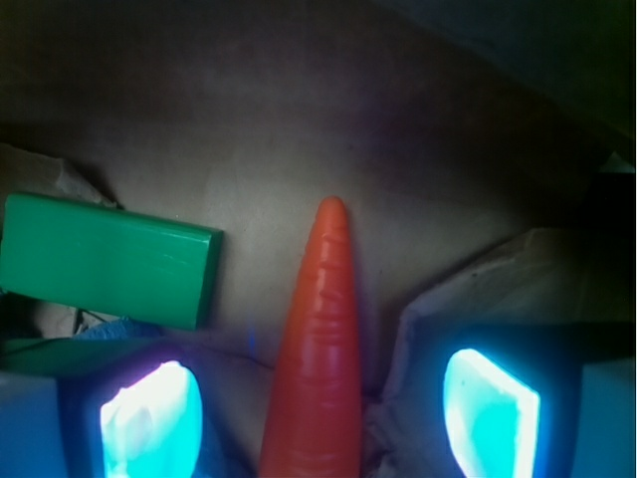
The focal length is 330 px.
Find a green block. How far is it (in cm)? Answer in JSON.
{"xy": [78, 254], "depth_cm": 9.8}
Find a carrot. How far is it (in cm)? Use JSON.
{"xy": [313, 423], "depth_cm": 8.3}
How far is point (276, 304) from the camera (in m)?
0.106
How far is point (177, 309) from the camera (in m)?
0.097
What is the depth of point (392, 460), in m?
0.097
